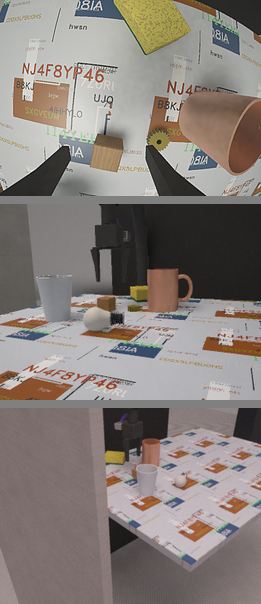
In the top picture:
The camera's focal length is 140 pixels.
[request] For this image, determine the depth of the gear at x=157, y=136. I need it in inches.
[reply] Maybe 7 inches.
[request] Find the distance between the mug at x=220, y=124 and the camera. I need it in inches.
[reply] Looks like 4 inches.
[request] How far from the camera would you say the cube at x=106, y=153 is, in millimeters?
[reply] Around 154 millimeters.
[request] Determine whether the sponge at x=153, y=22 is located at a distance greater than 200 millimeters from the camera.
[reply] No
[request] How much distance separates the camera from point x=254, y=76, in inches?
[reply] 8 inches, roughly.
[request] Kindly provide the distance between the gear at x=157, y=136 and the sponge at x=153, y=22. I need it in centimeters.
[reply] The distance is about 14 centimeters.
